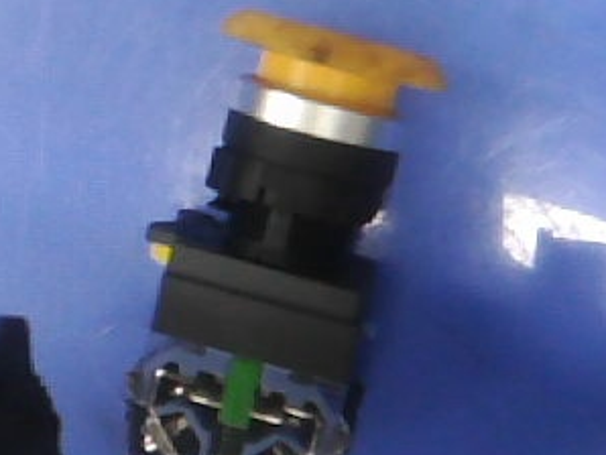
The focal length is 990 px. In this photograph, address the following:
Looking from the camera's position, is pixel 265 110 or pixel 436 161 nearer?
pixel 265 110

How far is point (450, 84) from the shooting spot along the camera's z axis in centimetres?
18.0

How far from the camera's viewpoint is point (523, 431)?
18.4 centimetres

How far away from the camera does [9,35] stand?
193mm

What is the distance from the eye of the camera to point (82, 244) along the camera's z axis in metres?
0.19

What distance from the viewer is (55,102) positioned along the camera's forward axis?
19.3 centimetres

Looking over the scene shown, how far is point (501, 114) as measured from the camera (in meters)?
0.18

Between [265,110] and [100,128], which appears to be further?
[100,128]

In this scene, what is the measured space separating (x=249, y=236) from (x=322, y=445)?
34mm

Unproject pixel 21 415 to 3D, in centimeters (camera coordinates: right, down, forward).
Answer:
(-2.7, 1.8, 10.1)

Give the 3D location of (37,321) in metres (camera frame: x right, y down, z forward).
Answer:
(-0.051, 0.018, 0.196)

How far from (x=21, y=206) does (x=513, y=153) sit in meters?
0.09

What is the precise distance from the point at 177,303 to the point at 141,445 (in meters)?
0.03

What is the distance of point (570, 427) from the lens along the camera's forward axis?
18.3 cm

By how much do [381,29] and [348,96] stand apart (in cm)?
4.0

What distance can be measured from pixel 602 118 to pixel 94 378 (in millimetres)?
107

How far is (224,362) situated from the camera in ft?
0.49

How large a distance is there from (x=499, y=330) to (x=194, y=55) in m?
0.08

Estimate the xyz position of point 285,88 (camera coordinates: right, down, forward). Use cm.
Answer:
(-0.3, -2.0, 14.4)

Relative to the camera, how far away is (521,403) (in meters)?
0.18
